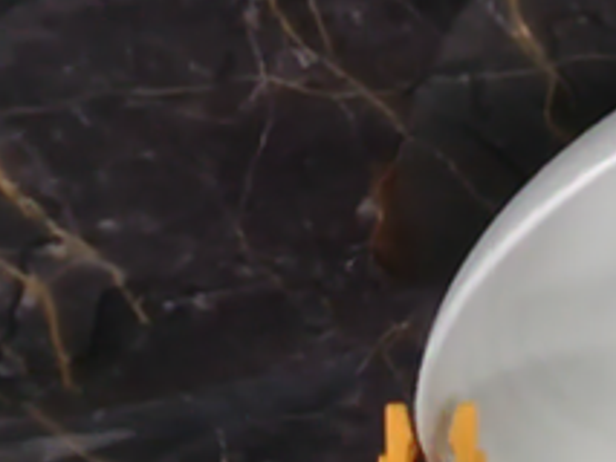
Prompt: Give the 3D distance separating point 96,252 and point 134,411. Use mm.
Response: around 58 millimeters

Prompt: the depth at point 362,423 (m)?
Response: around 0.317 meters

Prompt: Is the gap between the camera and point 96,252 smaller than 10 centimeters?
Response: nope

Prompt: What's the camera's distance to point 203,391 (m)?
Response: around 0.306 meters

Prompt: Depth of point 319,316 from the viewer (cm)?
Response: around 28.4 centimeters

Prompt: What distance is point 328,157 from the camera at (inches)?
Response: around 9.7 inches

